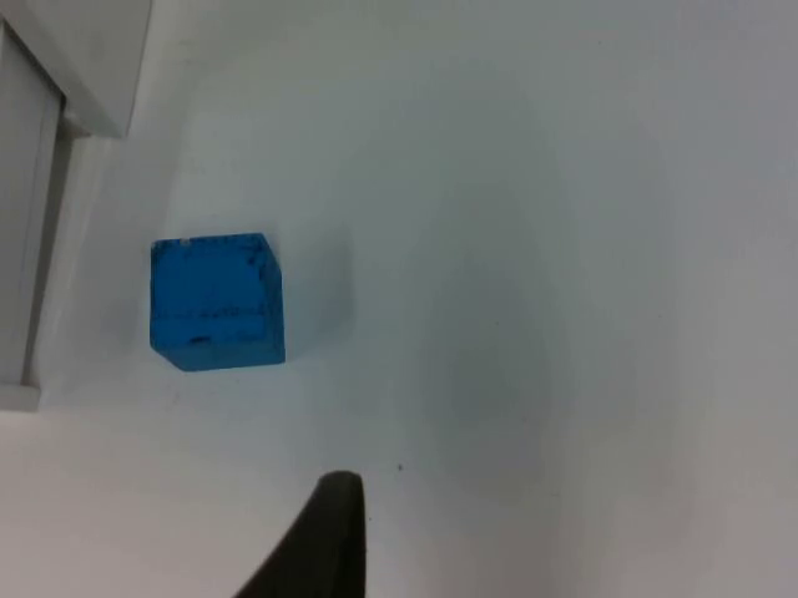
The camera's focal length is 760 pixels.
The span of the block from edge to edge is 62 mm.
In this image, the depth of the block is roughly 330 mm.
